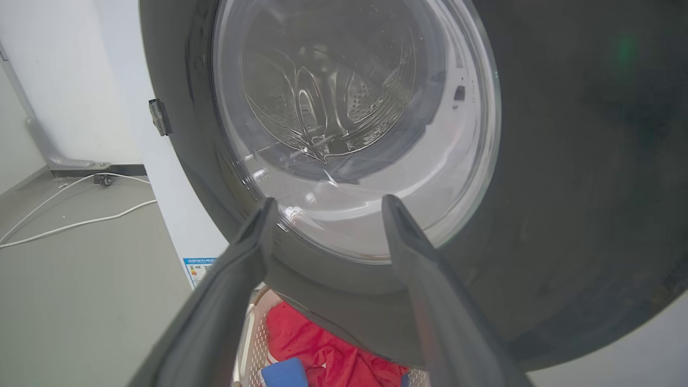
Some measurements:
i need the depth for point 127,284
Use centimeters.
63.8 cm
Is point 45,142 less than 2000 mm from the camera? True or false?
true
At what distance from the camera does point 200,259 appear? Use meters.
0.536 m
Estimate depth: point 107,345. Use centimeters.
51.6 cm
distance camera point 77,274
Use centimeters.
65.1 cm
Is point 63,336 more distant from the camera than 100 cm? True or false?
false
